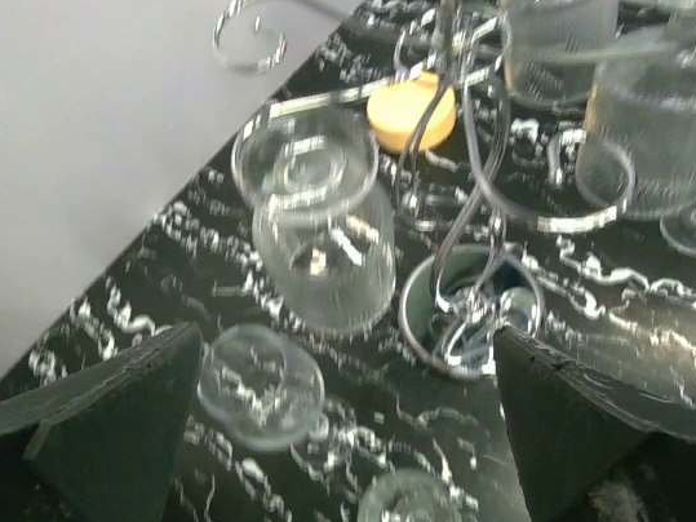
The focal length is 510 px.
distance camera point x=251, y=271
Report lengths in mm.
606 mm from the camera.
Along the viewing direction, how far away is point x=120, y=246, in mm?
It's 665 mm away.
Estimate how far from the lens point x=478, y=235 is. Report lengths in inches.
Maybe 22 in.
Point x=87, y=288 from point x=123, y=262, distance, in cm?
Estimated: 6 cm.
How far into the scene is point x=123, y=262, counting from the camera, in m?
Roughly 0.66 m.
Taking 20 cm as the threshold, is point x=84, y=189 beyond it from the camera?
yes
